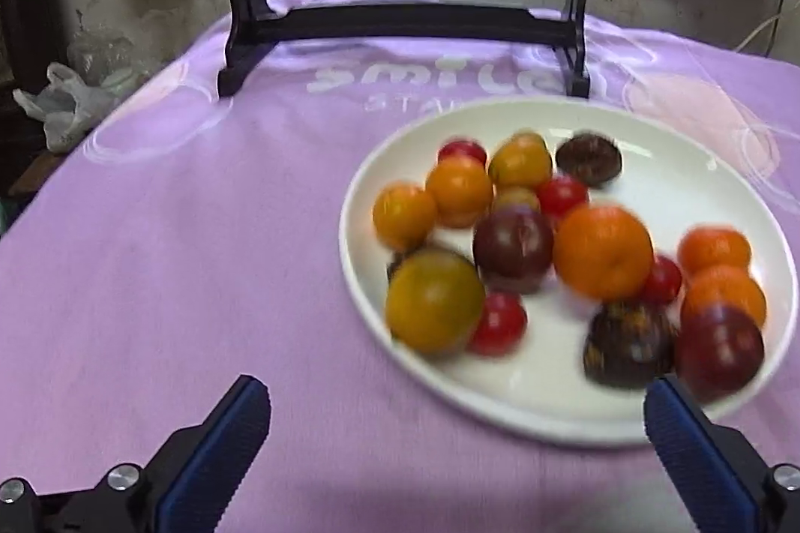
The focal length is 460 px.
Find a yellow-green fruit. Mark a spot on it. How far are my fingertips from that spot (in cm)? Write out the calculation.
Where the fingertips would meet: at (455, 373), depth: about 13.1 cm
Yellow-green fruit: at (435, 300), depth: about 16.8 cm
Forward = object depth - fingertip depth = 16.8 - 13.1 = 3.7 cm
Right of the fingertips: about -0.7 cm
Down from the fingertips: about -1.8 cm
Total distance = sqrt(forward^2 + right^2 + down^2) = sqrt(3.7^2 + (-0.7)^2 + (-1.8)^2) = 4.2 cm
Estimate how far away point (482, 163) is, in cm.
27.5
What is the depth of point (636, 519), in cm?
15.8
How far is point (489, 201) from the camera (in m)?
0.26
